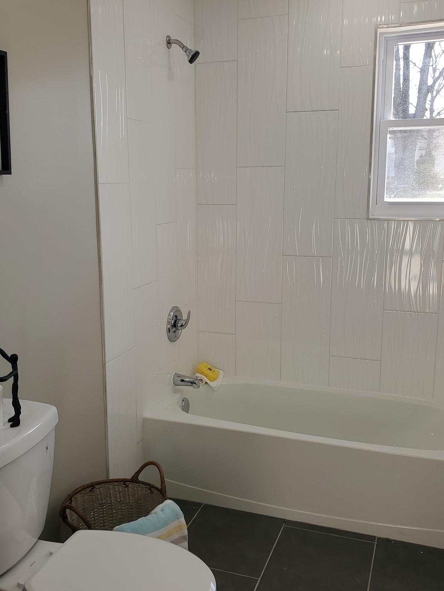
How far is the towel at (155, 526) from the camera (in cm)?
200.4
